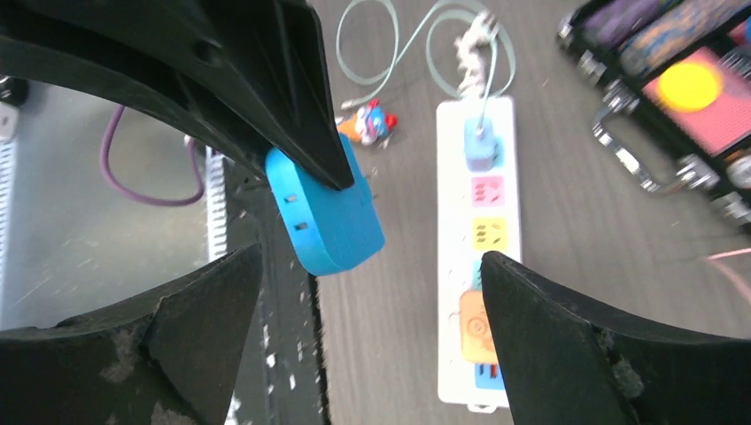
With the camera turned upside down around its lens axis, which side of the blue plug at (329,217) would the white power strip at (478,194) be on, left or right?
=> left
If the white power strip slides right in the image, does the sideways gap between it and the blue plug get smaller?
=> no
